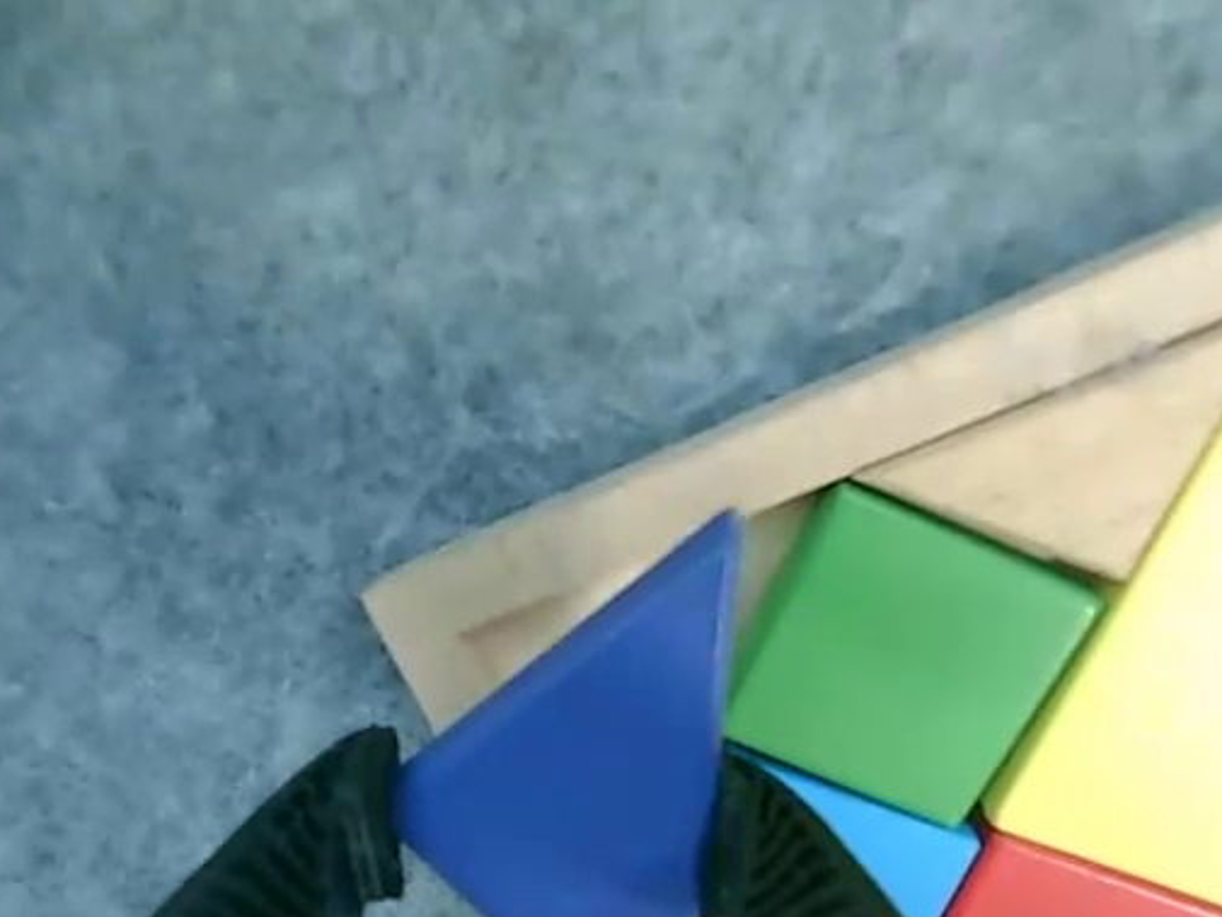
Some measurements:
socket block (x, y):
no socket block visible
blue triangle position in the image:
(589, 777)
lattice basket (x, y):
no lattice basket in this image
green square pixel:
(903, 649)
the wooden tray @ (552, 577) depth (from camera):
5.4 inches
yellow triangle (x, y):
(1206, 695)
